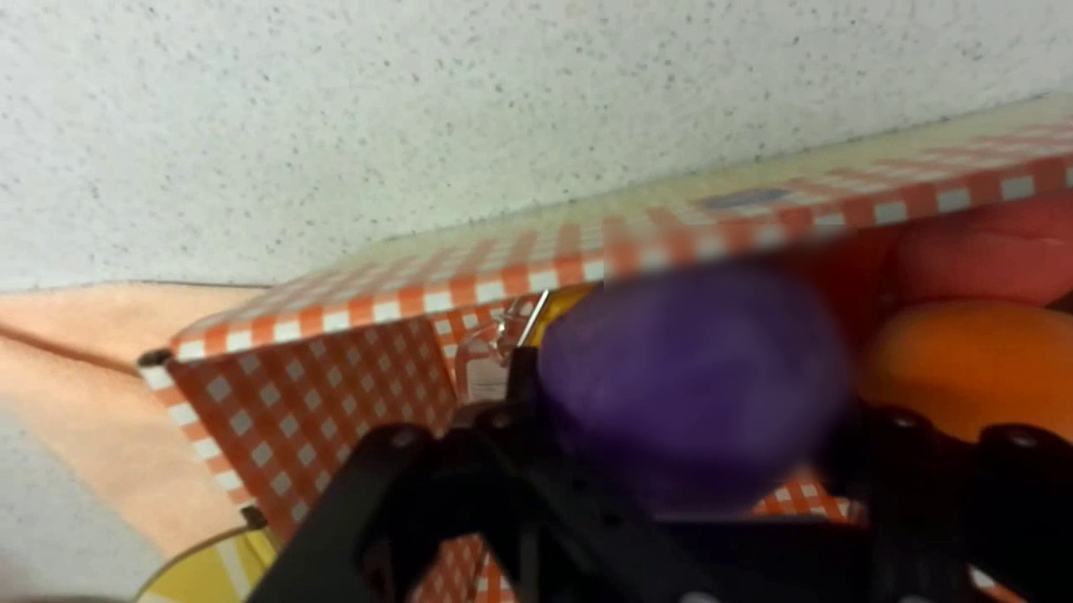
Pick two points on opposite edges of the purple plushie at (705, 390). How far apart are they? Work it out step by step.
Physical size: about 6.6 cm
Edges: (560, 419), (850, 363)
Size in the image = sqrt((850 - 560)^2 + (419 - 363)^2) = 295 px
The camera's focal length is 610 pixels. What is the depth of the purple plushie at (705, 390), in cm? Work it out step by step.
Distance = focal length * physical size / size in the image = 610 * 6.6 / 295 = 13.6 cm
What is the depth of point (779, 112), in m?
0.199
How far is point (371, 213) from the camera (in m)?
0.221
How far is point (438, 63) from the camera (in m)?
0.195
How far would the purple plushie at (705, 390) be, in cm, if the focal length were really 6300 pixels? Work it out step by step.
Distance = focal length * physical size / size in the image = 6300 * 6.6 / 295 = 140.9 cm
